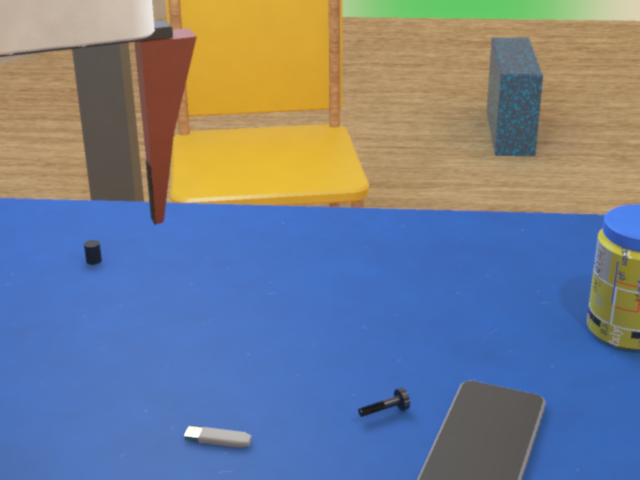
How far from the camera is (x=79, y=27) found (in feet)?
1.552

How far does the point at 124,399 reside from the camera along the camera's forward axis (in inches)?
34.26

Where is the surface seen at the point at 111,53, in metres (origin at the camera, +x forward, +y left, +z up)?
(2.544, 0.531, 0.475)

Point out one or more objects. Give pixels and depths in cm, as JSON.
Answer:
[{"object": "bolt", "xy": [396, 400], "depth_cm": 84.5}]

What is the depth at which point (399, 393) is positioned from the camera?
0.847 meters

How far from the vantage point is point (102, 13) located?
0.474 metres

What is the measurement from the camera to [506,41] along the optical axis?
3766 mm

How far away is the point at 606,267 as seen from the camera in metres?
0.909

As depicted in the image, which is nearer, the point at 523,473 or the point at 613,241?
the point at 523,473

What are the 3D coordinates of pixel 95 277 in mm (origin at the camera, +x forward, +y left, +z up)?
(1064, 239, -40)

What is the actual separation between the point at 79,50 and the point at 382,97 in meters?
1.806

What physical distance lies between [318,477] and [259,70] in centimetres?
178.6

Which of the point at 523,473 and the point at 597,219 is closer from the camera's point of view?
the point at 523,473

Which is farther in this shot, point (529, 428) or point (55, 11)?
point (529, 428)

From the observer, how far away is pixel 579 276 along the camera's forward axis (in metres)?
1.057

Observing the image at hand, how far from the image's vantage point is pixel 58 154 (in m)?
3.605

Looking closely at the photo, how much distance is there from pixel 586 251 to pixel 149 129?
2.296 feet

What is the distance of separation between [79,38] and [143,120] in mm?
70
